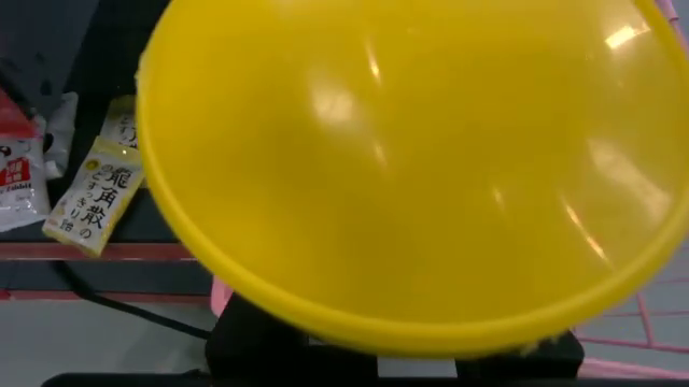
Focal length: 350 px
- What is the distance between the camera and point (x=37, y=226) (mm)? Use a full sentence.
- Point (x=37, y=226) appears at a camera distance of 615 millimetres.
- What's the camera's distance to point (x=164, y=303) (mm)? Use a full sentence.
- Along the camera's viewing axis, point (x=164, y=303) is 1035 millimetres out.
- what is distance of point (x=56, y=289) to the camera
I need it in mm. Use a full sentence.
- Point (x=56, y=289) sits 1004 millimetres from the camera.
- Guess how far point (x=129, y=158) is from the lens. I need it in mm. Use a full sentence.
- The camera sees point (x=129, y=158) at a depth of 627 millimetres.
